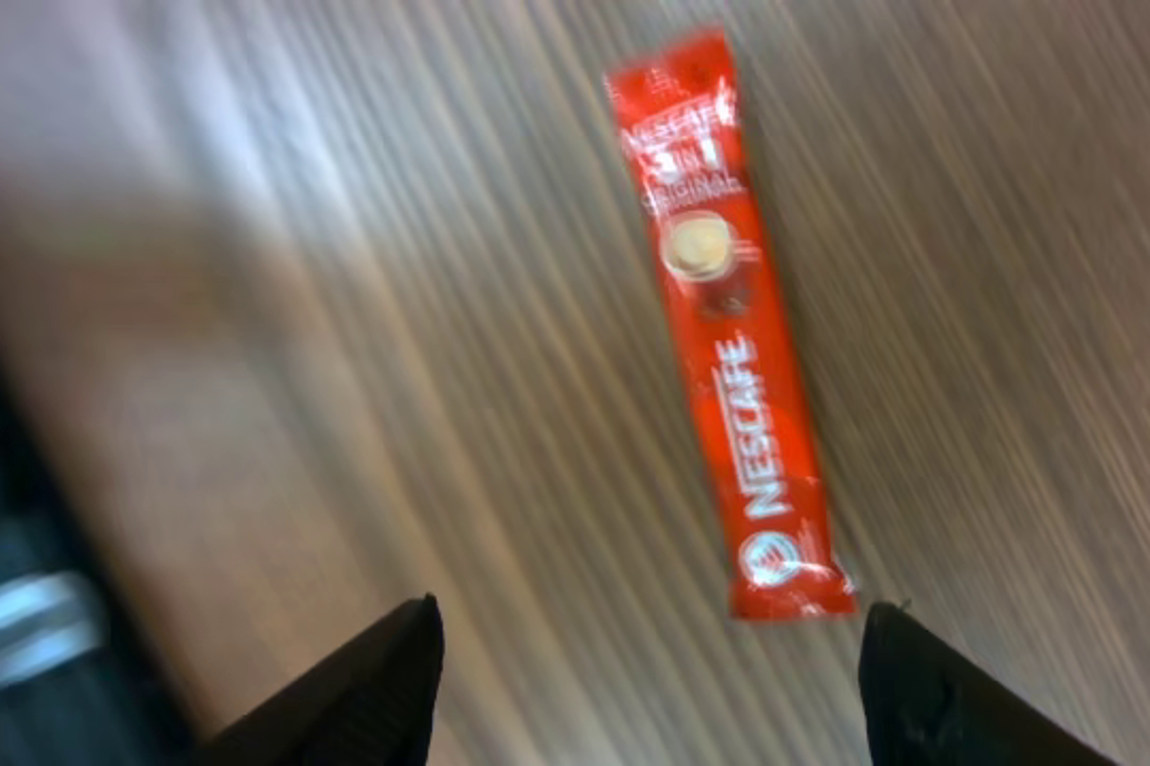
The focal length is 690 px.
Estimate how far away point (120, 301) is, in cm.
21.9
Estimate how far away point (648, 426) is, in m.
0.195
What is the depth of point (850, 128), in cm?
17.9
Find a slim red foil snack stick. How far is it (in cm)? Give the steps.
Position in the image: (671, 94)
Edge pixels: (665, 54), (793, 618)
Size in pixels = √((793 − 665)² + (618 − 54)²) = 578 px
True size ≈ 15.7 cm
Distance = focal length × true size / size in pixels = 690 × 15.7 / 578 = 18.7 cm
